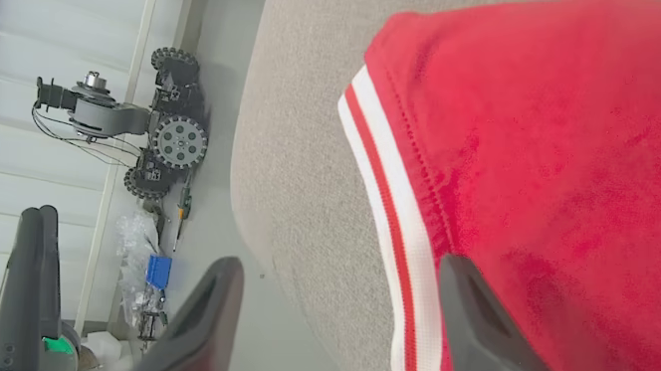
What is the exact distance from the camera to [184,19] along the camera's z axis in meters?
2.230

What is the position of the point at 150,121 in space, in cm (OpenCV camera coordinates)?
(-71.8, -25.0, 197.2)

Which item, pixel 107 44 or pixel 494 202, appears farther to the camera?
pixel 107 44

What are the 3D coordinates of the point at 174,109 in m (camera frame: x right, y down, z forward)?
(-0.602, -0.287, 1.908)

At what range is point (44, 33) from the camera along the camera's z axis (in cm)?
214.3

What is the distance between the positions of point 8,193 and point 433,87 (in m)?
2.524

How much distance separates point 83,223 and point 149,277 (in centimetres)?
59.8

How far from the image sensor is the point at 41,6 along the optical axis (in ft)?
6.961

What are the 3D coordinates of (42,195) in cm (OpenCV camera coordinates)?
(-131.2, 4.8, 221.5)

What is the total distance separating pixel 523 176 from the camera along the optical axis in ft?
0.412

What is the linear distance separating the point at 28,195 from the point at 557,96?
2524 mm

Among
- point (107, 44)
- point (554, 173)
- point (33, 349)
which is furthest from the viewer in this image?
point (107, 44)

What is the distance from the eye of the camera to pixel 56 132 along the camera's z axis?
2144 mm

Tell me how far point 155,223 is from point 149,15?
922 mm

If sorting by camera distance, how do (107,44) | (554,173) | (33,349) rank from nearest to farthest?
(554,173)
(33,349)
(107,44)

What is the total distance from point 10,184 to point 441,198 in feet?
8.255

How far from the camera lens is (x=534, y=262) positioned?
0.122 m

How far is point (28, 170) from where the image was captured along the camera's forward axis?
2.199 metres

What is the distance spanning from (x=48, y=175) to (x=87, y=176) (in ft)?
0.529

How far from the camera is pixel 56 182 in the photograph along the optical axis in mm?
2238

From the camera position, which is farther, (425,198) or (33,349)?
(33,349)

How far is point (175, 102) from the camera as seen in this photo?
75.09 inches

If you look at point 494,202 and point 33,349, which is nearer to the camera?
point 494,202
